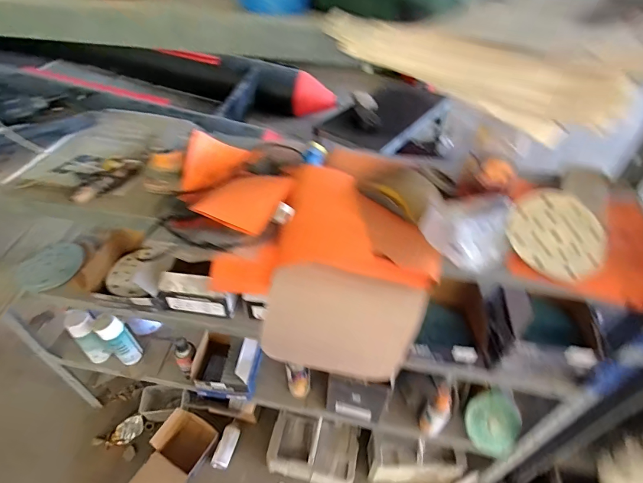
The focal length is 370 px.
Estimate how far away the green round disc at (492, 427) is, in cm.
98.0
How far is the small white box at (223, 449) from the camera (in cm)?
132.5
